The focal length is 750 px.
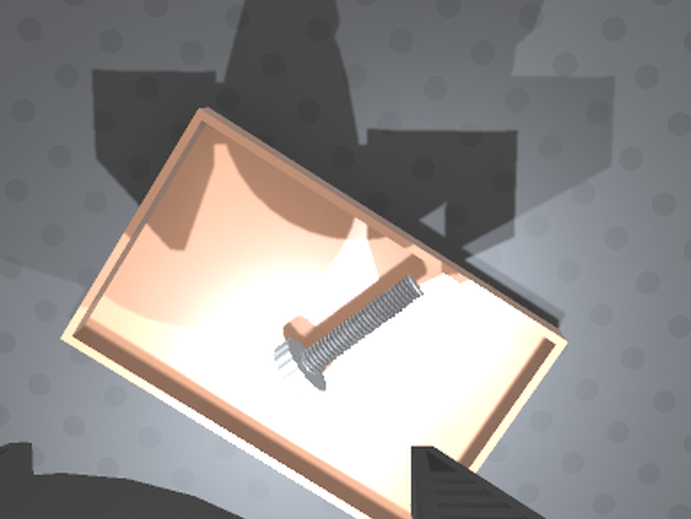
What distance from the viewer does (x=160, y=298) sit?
23.4 centimetres

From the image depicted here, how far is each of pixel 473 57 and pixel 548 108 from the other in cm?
2.7

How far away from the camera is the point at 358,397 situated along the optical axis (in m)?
0.24

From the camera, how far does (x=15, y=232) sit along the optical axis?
0.772ft

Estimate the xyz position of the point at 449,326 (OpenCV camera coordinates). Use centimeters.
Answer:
(3.2, 2.0, 23.2)

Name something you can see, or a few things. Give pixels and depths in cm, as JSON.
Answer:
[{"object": "bolt", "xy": [312, 360], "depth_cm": 22.3}, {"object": "tray", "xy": [300, 273], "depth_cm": 23.0}]

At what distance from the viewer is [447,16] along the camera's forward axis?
21.4 cm

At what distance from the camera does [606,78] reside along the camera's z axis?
0.22 metres

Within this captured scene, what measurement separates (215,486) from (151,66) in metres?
0.14

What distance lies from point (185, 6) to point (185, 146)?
0.139ft

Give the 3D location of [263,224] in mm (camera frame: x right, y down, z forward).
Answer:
(-25, -11, 228)

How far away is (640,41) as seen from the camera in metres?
0.21

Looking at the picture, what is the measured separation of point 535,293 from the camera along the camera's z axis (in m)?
0.23

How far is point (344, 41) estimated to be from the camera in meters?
0.22
